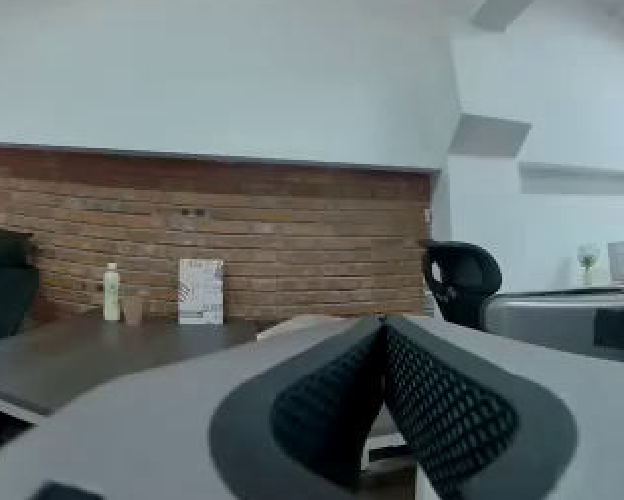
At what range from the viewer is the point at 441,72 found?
3.777 feet

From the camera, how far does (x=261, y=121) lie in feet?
3.957

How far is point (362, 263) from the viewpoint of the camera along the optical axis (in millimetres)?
1381

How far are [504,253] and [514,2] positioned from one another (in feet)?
4.048

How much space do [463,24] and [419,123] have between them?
0.559m

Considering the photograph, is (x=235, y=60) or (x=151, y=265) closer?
(x=235, y=60)

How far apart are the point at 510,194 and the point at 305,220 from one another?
3.219ft

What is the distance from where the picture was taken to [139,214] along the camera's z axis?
1.343 m

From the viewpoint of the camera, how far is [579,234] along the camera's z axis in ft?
4.529

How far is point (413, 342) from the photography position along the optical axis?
9.9 centimetres

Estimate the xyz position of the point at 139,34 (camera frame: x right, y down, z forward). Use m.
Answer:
(-0.914, -0.966, 1.174)

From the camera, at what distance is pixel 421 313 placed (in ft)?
4.594

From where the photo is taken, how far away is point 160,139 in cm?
119.6

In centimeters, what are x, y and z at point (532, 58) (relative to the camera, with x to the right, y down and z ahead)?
(130.4, -110.9, 121.4)

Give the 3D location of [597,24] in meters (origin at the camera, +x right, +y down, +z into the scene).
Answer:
(2.290, -1.732, 1.238)

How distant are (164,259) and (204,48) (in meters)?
0.971

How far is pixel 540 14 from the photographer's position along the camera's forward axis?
1216 mm

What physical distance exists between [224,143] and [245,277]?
579mm

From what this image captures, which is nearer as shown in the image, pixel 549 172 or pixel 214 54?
pixel 214 54

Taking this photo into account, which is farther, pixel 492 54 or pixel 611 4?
pixel 611 4

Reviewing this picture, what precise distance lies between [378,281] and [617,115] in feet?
6.782
